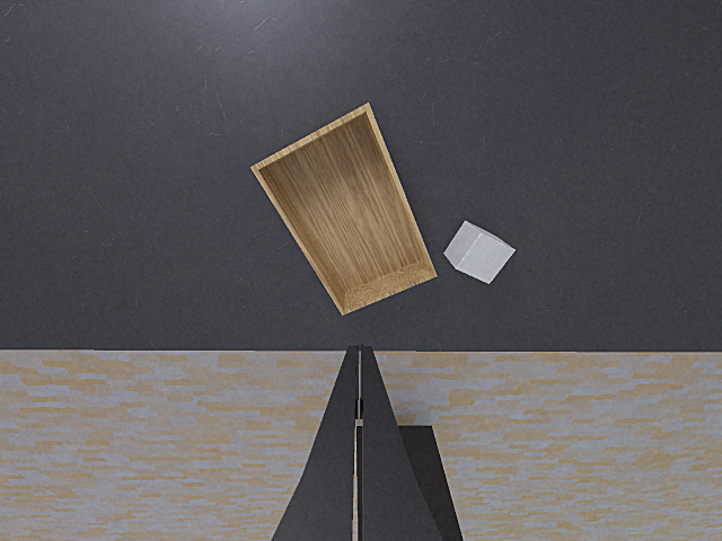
1. I want to know how far the spot at (443, 204) is from the camera.
That's 32.6 cm.
2. Could you estimate how far the tray near (348, 211) is from the camera?
Roughly 32.3 cm from the viewpoint.
3. Could you estimate how far the spot at (199, 499) is from the camera?
About 196.8 cm from the camera.
4. Quick sanity check: the block near (477, 253) more than 50 cm out from the camera? Answer yes or no.
no
